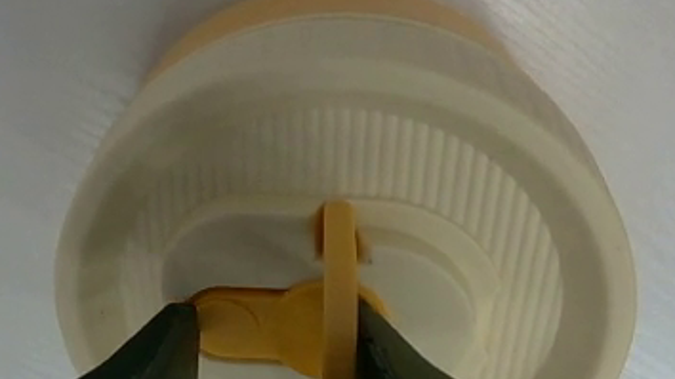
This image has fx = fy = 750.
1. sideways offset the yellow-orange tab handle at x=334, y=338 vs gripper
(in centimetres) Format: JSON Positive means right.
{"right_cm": 1.1}
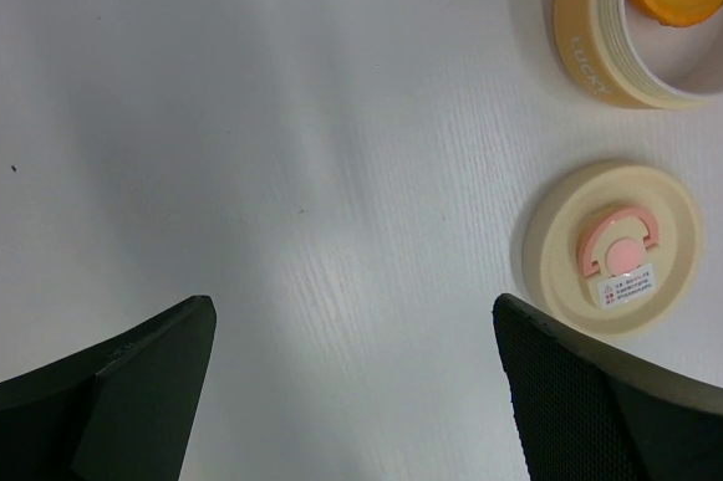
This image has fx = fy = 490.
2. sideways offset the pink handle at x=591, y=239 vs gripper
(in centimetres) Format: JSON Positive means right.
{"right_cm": 14.6}
